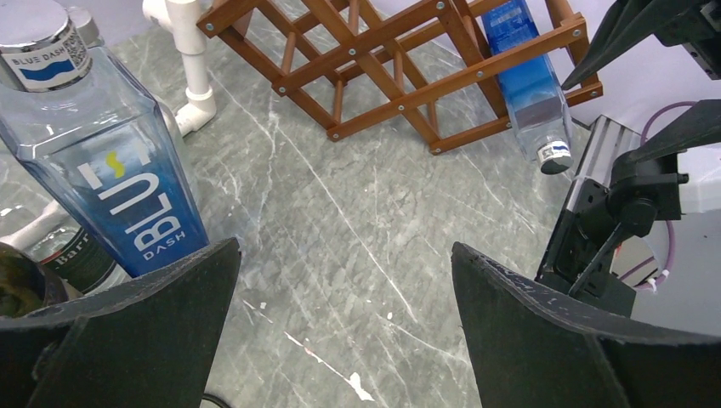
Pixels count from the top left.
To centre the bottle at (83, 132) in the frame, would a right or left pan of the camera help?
left
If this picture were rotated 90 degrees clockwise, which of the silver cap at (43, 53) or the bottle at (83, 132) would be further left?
the bottle
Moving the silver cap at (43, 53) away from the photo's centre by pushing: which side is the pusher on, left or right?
right
